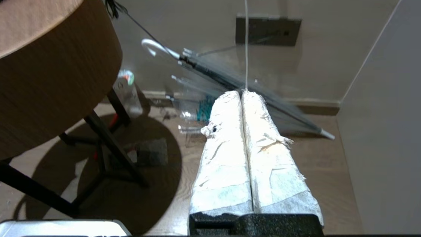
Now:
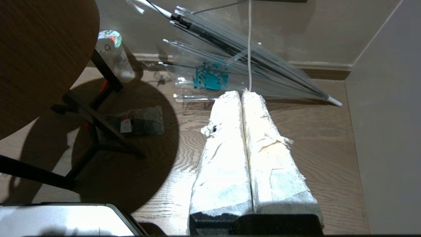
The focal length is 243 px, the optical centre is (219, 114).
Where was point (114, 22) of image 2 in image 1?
[129, 63]
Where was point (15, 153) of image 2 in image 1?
hidden
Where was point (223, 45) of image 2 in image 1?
[224, 82]
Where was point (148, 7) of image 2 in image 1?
[160, 50]
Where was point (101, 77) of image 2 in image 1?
[112, 112]
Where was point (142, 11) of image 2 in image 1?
[154, 54]
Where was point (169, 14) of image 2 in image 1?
[178, 56]
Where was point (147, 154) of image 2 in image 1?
[150, 184]
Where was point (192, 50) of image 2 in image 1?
[197, 86]
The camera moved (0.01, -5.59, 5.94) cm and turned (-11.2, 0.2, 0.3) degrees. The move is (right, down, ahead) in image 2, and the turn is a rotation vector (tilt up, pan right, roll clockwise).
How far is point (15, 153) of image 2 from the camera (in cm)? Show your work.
Same point in image 1: hidden, so can't triangulate
Depth by eye ≈ 78.3 cm
